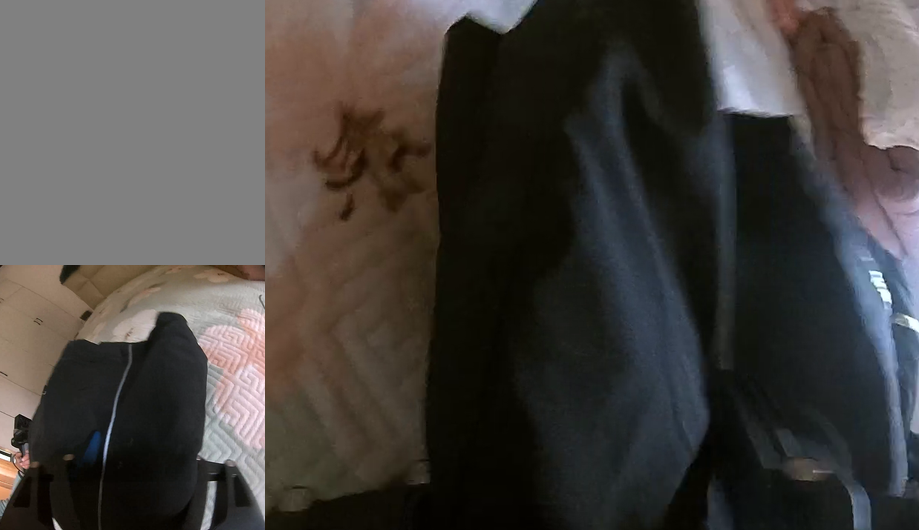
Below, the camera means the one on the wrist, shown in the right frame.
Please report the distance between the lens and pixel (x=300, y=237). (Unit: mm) Its depth is about 99 mm.
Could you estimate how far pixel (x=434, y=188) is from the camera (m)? Looks like 0.136 m.
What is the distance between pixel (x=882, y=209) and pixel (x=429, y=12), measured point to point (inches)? About 34.4 in apart.
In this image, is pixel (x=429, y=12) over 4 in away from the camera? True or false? True
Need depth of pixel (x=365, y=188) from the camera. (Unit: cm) Pixel (x=365, y=188) sits about 11.7 cm away.
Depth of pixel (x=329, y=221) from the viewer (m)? Approximately 0.106 m.
